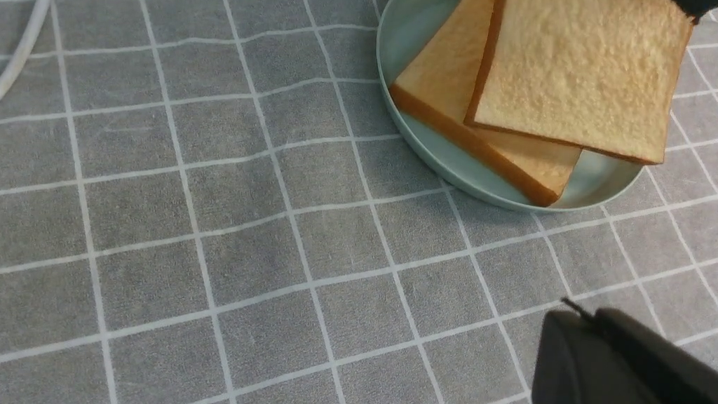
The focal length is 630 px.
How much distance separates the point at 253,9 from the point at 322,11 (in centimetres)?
4.0

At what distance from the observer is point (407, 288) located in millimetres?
326

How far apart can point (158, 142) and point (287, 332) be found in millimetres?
113

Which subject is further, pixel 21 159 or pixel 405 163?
pixel 405 163

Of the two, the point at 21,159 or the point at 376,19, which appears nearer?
the point at 21,159

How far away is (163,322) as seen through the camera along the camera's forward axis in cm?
27.6

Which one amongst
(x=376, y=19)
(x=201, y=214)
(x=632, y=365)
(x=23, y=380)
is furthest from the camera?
(x=376, y=19)

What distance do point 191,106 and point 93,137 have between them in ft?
0.17

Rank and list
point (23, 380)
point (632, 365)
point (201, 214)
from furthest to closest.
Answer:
point (201, 214), point (23, 380), point (632, 365)

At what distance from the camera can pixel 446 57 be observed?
364 mm

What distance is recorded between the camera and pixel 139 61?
327 millimetres

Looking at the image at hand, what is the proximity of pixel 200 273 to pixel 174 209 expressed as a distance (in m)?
0.03

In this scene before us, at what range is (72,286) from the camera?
0.883 ft

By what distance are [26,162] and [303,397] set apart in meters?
0.17

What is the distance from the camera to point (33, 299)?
262 mm

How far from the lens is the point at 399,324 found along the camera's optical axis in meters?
0.32

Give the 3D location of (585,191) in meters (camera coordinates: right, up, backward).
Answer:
(0.135, 0.006, -0.383)

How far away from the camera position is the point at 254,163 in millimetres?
322

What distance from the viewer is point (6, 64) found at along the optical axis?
30.1 centimetres

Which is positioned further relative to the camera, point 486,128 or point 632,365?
point 486,128

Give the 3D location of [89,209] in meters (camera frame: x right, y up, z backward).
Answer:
(-0.123, -0.003, -0.285)

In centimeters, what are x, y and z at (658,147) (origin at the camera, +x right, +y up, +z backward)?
(16.4, 3.0, -35.4)

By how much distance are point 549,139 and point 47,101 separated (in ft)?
0.85
